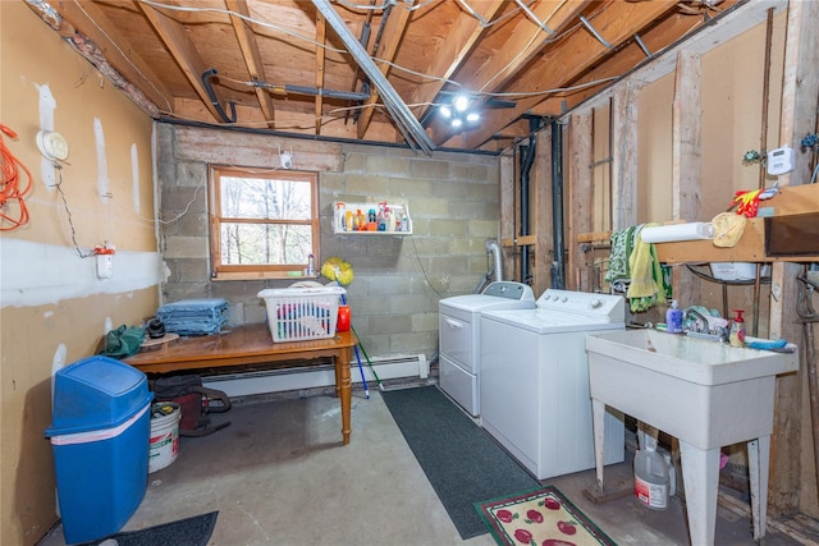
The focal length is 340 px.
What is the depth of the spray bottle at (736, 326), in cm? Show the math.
Opposite edges: (738, 309), (736, 347)
Actual size ~ 17.5 cm
Size in the image = sqrt((738 - 736)**2 + (347 - 309)**2) = 38 px
Distance = focal length * actual size / size in the image = 340 * 17.5 / 38 = 156.6 cm
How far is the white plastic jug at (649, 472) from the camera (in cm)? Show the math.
Opposite edges: (652, 436), (651, 509)
Actual size ~ 37.5 cm
Size in the image = sqrt((652 - 651)**2 + (509 - 436)**2) = 73 px
Distance = focal length * actual size / size in the image = 340 * 37.5 / 73 = 174.7 cm
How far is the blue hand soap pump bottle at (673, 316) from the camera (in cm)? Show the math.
Opposite edges: (674, 299), (674, 333)
Actual size ~ 18.2 cm
Size in the image = 333 - 299 = 34 px
Distance = focal length * actual size / size in the image = 340 * 18.2 / 34 = 182.0 cm
